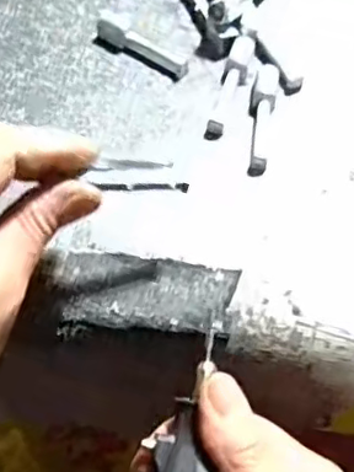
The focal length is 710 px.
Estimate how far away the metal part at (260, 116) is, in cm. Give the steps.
Endpoints: (269, 64), (250, 177)
Actual size ≈ 5.8 cm
Size in pixels = √((269 - 250)² + (177 - 64)²) = 115 px
Distance from the camera = focal length · actual size / size in pixels = 710 · 5.8 / 115 = 35.8 cm
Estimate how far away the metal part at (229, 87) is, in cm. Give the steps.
Endpoints: (246, 34), (216, 140)
Actual size ≈ 5.7 cm
Size in pixels = √((246 - 216)² + (140 - 34)²) = 110 px
Distance from the camera = focal length · actual size / size in pixels = 710 · 5.7 / 110 = 36.8 cm
